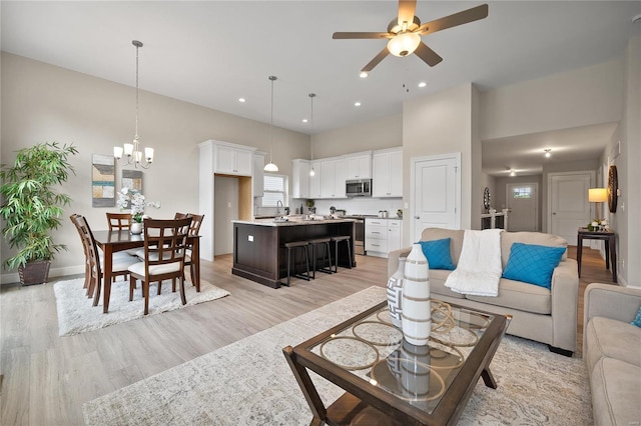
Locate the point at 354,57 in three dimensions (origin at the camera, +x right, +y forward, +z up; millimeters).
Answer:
(490, 4004, 2273)

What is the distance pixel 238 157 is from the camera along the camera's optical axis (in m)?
6.10

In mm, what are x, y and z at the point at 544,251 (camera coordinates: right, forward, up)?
(1979, 2426, -341)

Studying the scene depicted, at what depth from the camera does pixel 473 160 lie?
482 cm

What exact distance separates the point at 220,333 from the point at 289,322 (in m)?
0.64

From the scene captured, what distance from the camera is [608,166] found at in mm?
5531

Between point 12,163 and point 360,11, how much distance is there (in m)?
5.25

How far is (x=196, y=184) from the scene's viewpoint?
19.4 ft

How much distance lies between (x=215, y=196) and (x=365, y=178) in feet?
12.0

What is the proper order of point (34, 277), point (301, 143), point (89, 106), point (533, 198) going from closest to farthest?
point (34, 277) < point (89, 106) < point (301, 143) < point (533, 198)

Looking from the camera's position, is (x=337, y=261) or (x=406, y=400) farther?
(x=337, y=261)

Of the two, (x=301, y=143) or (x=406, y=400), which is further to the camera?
(x=301, y=143)

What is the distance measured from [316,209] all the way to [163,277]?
19.0ft

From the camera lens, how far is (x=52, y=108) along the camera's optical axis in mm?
4277

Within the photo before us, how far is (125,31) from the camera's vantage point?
3.43m

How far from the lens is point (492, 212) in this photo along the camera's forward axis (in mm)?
8578

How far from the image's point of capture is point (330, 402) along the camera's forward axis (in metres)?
1.61

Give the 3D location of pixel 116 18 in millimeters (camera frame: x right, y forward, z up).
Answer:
(-2368, 3188, 2263)

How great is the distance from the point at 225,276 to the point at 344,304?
7.26ft

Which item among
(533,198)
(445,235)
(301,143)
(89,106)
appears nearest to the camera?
(445,235)

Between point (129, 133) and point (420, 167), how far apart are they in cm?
548

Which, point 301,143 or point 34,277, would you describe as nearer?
point 34,277

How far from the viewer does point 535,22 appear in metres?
3.18
